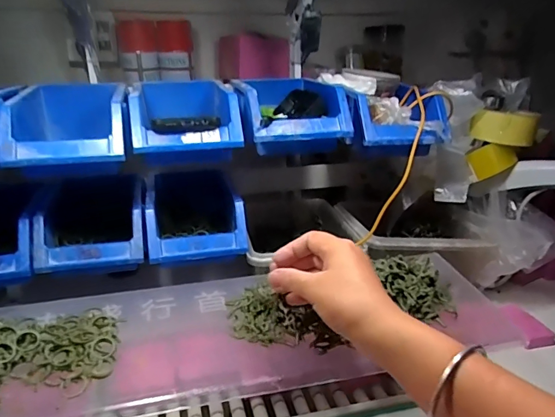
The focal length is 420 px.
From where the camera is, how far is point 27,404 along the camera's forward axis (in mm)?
339

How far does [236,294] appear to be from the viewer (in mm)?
482

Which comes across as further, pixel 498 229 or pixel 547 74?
pixel 547 74

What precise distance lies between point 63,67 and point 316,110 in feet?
1.700

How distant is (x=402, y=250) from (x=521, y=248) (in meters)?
0.171

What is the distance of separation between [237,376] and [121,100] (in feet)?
1.099

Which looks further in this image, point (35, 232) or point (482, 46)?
point (482, 46)

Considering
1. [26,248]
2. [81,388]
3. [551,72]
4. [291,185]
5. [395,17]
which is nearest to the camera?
[81,388]

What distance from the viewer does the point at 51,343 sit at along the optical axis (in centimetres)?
38.4

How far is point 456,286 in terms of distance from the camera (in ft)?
1.726

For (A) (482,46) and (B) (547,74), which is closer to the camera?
(A) (482,46)

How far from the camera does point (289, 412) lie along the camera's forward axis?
0.464 m

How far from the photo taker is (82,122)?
0.580 metres

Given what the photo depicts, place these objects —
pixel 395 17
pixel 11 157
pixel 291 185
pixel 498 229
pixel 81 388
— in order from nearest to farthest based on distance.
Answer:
pixel 81 388
pixel 11 157
pixel 498 229
pixel 291 185
pixel 395 17

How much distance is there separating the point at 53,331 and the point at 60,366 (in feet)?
0.136

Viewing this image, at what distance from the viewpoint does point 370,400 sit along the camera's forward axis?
1.551 ft

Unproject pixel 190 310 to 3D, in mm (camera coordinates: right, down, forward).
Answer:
(-96, 112, 460)

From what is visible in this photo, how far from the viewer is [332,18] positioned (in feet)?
2.787

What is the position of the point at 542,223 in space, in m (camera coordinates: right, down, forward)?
(0.394, 0.022, 0.643)

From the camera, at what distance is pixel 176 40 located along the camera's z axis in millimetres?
752

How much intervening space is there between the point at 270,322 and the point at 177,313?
0.343ft

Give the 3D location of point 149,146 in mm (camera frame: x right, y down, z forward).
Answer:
(-138, -67, 454)

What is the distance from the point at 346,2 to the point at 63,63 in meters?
0.553
